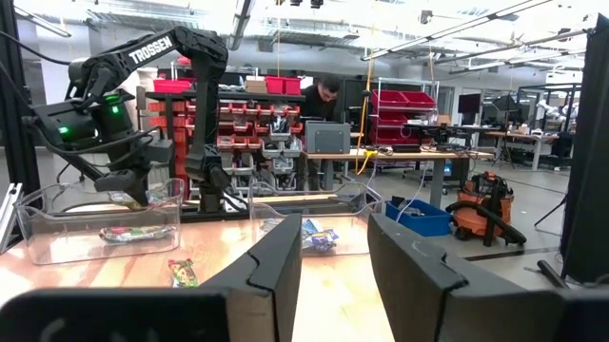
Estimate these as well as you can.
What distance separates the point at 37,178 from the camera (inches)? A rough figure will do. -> roughly 25 in
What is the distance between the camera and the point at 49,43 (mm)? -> roughly 4660 mm
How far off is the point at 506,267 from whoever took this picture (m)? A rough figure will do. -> roughly 2.37 m
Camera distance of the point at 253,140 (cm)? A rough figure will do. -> roughly 254 cm
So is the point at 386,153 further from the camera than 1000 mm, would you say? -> yes
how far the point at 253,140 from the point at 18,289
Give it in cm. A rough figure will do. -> roughly 214 cm
